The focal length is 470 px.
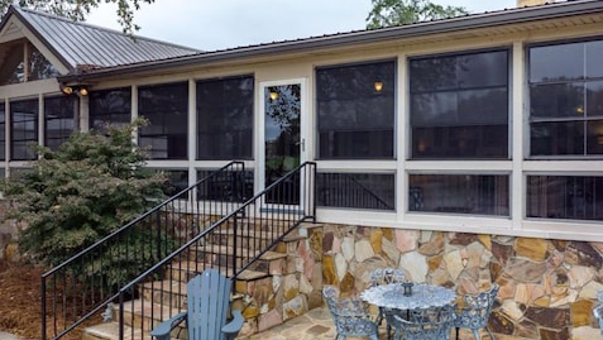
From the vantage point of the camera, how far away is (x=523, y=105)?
5.10 meters

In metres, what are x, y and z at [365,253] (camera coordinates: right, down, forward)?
(0.85, 1.10, 6.14)

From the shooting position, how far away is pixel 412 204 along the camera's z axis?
5.89 m

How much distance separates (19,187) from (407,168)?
561cm

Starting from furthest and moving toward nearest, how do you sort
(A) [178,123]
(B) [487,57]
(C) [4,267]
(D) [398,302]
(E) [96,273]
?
(C) [4,267]
(A) [178,123]
(E) [96,273]
(B) [487,57]
(D) [398,302]

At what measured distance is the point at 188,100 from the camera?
26.0ft

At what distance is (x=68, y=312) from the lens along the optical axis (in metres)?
6.58

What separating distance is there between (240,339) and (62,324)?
97.9 inches

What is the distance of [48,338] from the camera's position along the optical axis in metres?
5.72

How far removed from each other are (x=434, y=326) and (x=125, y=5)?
6.74 meters

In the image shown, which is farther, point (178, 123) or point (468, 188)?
point (178, 123)

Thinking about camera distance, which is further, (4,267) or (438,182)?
(4,267)

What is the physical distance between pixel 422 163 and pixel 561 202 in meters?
1.62

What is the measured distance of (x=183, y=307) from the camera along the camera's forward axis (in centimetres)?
550

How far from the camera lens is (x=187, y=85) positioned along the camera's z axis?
793cm

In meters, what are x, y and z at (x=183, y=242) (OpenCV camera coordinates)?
(-1.79, 1.10, 7.35)

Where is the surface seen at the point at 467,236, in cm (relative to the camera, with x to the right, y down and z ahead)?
(195, 79, 543)

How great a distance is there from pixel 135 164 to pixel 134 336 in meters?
3.02

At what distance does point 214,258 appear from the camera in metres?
6.22

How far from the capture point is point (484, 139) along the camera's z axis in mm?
5388

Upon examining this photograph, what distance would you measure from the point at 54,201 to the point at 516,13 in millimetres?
6347

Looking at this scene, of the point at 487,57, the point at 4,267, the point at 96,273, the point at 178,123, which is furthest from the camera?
the point at 4,267

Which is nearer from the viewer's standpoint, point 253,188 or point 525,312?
point 525,312
